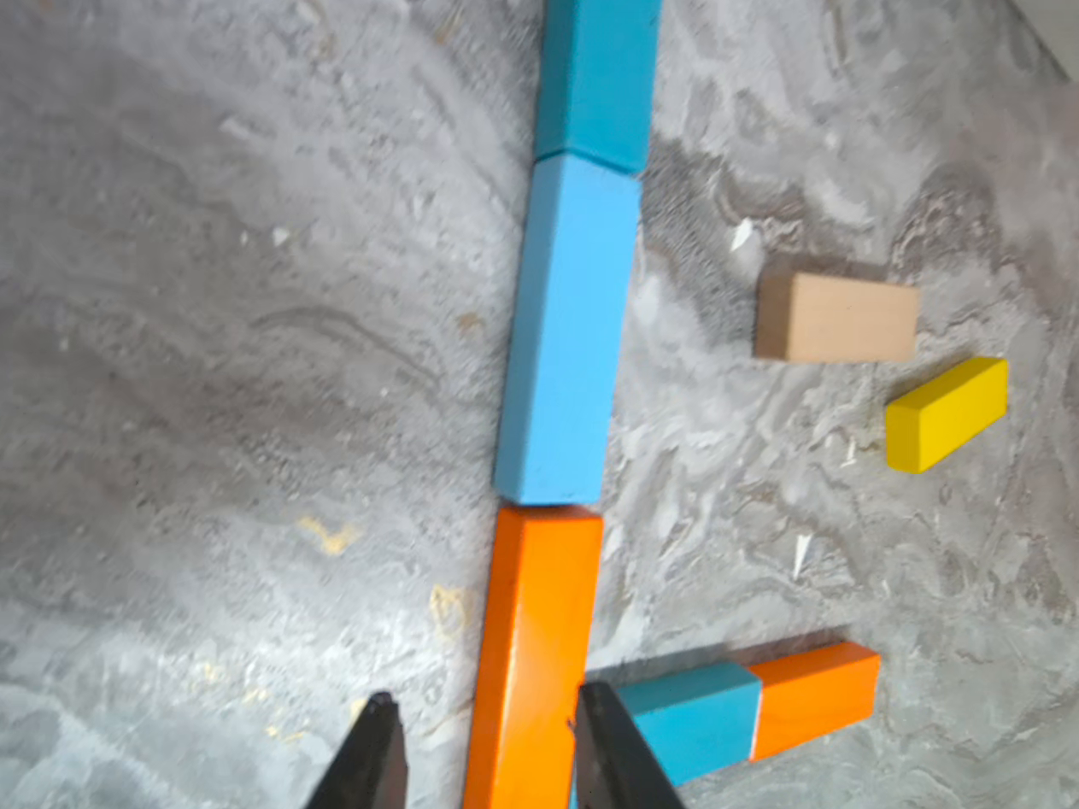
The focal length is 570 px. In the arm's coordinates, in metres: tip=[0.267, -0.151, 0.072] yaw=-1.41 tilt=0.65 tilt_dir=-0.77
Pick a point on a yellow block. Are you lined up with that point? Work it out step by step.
Yellow block: at (958, 405)
Going straight down, the gripper lands at: (369, 574)
Gap right in the image ≈ 0.282 m
Gap up in the image ≈ 0.023 m
Image right, in the arm's axes = (cos(yaw), sin(yaw)) = (cos(-1.41), sin(-1.41)) = (0.160, -0.987)
Image up, in the arm's axes = (-sin(yaw), cos(yaw)) = (0.987, 0.160)
Move = gap right * image right + gap up * image up = 0.282 * (0.160, -0.987) + 0.023 * (0.987, 0.160) = (0.068, -0.275) m
Target = tip + move = (0.267, -0.151) + (0.068, -0.275) = (0.335, -0.426) m
Length of the move = sqrt(0.068^2 + (-0.275)^2) = 0.283 m
Lined up (within 0.02 m)? 0.283 >= 0.02, so no
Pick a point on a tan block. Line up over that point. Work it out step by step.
Tan block: at (821, 316)
Going straight down, the gripper lands at: (369, 574)
Gap right in the image ≈ 0.164 m
Gap up in the image ≈ 0.062 m
Image right, in the arm's axes = (cos(yaw), sin(yaw)) = (cos(-1.41), sin(-1.41)) = (0.160, -0.987)
Image up, in the arm's axes = (-sin(yaw), cos(yaw)) = (0.987, 0.160)
Move = gap right * image right + gap up * image up = 0.164 * (0.160, -0.987) + 0.062 * (0.987, 0.160) = (0.087, -0.152) m
Target = tip + move = (0.267, -0.151) + (0.087, -0.152) = (0.354, -0.303) m
Length of the move = sqrt(0.087^2 + (-0.152)^2) = 0.175 m
Lined up already (within 0.02 m)? 0.175 >= 0.02, so no
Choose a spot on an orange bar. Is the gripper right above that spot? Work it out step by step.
Orange bar: at (815, 686)
Going straight down, the gripper lands at: (369, 574)
Gap right in the image ≈ 0.183 m
Gap up in the image ≈ -0.079 m
Image right, in the arm's axes = (cos(yaw), sin(yaw)) = (cos(-1.41), sin(-1.41)) = (0.160, -0.987)
Image up, in the arm's axes = (-sin(yaw), cos(yaw)) = (0.987, 0.160)
Move = gap right * image right + gap up * image up = 0.183 * (0.160, -0.987) + (-0.079) * (0.987, 0.160) = (-0.049, -0.193) m
Target = tip + move = (0.267, -0.151) + (-0.049, -0.193) = (0.218, -0.344) m
Length of the move = sqrt((-0.049)^2 + (-0.193)^2) = 0.199 m
Lined up (within 0.02 m)? 0.199 >= 0.02, so no
